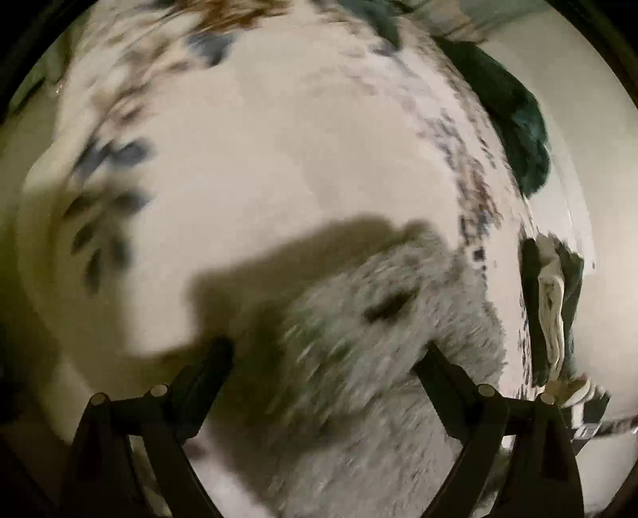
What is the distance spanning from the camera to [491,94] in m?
0.65

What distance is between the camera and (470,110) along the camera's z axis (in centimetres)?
43.6

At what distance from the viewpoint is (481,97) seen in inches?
27.10
